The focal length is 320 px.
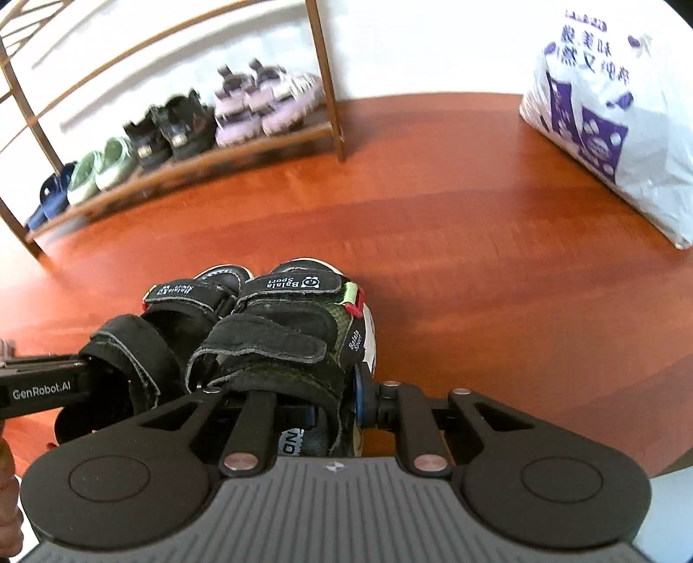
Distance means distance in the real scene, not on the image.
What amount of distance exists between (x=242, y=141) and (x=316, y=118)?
10.7cm

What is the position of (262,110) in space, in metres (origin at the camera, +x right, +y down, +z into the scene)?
(-0.099, -0.235, 0.367)

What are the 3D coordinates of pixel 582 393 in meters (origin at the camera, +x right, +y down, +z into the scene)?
(0.200, 0.085, 0.197)

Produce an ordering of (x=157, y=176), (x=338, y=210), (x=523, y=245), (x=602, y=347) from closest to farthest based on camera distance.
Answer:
(x=602, y=347)
(x=523, y=245)
(x=338, y=210)
(x=157, y=176)

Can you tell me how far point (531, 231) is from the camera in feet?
0.993

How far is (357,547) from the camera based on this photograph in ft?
0.119

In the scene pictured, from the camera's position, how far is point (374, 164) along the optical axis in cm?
40.8

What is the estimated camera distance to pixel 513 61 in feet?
1.556

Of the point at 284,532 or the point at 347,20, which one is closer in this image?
the point at 284,532

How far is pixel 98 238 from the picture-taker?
43.4 centimetres

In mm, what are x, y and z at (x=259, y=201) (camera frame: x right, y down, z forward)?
(-102, -114, 397)

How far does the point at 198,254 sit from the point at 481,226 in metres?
0.322

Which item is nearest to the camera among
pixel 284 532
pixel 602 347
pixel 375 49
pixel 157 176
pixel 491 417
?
pixel 284 532

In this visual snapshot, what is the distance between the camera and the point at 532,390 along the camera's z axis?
8.28 inches

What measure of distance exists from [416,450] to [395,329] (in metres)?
0.206

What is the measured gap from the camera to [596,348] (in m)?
0.215

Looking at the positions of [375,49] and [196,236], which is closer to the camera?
[196,236]

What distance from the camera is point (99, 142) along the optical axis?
55.5cm

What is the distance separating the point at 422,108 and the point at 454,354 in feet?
1.516

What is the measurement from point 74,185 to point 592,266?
798mm

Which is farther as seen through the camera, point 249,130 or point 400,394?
point 249,130

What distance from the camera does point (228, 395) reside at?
8.9cm

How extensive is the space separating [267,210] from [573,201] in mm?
393
